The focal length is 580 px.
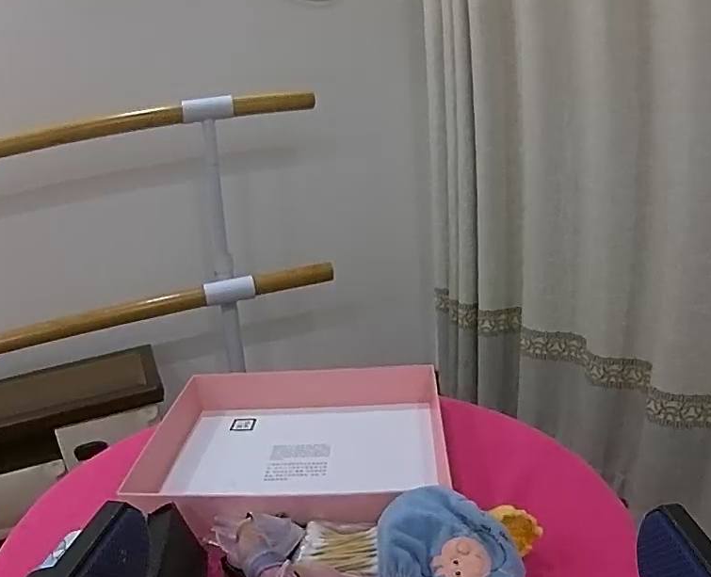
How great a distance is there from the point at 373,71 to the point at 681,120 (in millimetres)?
1095

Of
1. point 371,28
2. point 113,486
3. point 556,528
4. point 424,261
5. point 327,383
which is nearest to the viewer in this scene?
point 556,528

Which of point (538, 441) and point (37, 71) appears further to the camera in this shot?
point (37, 71)

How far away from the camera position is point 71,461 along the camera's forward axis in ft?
4.447

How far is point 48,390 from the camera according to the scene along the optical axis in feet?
4.755

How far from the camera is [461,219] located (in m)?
1.654

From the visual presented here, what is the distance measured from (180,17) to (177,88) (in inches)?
8.47

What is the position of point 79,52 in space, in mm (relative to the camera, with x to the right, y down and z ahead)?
(-781, -681, 1420)

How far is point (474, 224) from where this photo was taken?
1.645 meters

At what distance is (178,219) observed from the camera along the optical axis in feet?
5.544

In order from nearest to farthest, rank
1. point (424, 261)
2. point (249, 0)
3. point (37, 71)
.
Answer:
point (37, 71)
point (249, 0)
point (424, 261)

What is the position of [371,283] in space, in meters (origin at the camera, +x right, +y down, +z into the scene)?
(0.055, -0.017, 2.031)

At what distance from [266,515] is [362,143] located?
1579 mm

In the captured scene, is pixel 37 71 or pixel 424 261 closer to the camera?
pixel 37 71

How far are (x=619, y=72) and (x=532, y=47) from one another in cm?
26.8

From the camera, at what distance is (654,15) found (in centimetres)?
98.1

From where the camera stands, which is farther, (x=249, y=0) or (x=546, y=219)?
(x=249, y=0)

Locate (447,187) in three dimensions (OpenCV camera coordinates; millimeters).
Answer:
(276, -308, 1733)

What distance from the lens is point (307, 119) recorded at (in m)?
1.779

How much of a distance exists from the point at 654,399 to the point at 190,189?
1.378 meters

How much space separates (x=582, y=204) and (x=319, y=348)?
3.451 feet

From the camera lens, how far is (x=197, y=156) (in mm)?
1664

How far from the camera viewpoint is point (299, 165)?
1.809m
